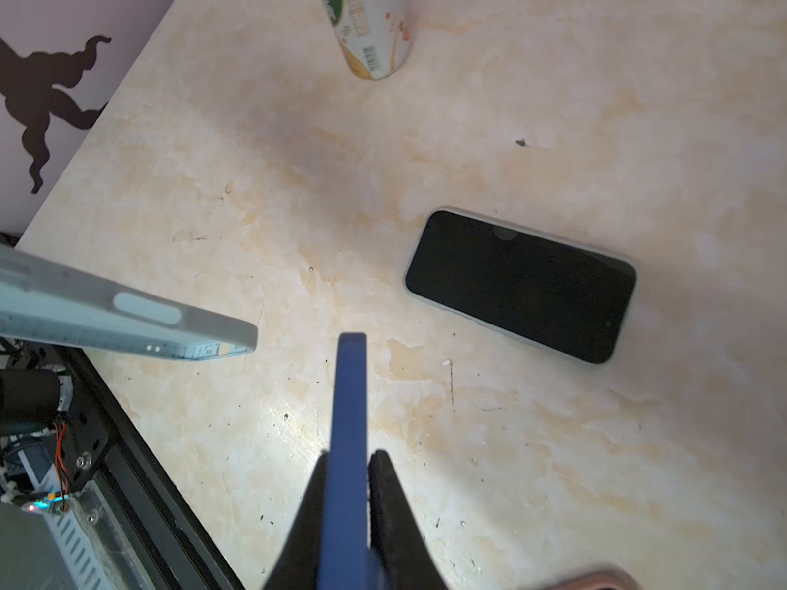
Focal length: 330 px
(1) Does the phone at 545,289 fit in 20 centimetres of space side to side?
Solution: Yep.
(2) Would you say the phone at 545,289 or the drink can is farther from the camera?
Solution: The drink can.
